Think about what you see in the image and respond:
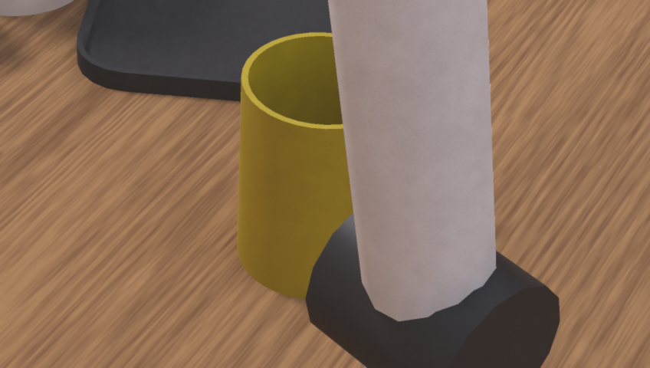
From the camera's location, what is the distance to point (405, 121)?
1.708 feet

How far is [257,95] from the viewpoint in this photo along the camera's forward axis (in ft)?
2.708

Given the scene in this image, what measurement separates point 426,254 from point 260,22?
46.7 centimetres

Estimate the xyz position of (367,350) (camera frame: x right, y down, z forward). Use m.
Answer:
(0.015, 0.058, 0.605)

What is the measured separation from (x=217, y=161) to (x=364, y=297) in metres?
0.323

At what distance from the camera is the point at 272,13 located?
1018 millimetres

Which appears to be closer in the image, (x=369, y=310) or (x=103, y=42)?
(x=369, y=310)

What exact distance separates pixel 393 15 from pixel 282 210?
0.320 m

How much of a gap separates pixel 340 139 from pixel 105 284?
0.144 m

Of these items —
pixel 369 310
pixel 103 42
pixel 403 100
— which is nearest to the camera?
pixel 403 100

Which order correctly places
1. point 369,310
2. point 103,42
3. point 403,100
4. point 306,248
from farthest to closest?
1. point 103,42
2. point 306,248
3. point 369,310
4. point 403,100

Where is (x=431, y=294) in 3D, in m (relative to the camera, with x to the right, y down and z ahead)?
(0.035, 0.036, 0.577)

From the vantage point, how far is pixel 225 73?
96.9 cm

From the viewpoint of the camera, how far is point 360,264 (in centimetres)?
59.4

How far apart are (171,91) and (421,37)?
0.470m

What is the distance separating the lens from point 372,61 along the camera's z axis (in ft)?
1.662

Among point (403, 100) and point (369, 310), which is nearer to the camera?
point (403, 100)

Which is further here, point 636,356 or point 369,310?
point 636,356

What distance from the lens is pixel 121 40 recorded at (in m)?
0.989

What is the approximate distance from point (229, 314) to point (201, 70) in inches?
7.63

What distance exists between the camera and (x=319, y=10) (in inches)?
40.28

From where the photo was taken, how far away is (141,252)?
2.801ft

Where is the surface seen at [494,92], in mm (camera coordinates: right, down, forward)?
(94, -51, 973)
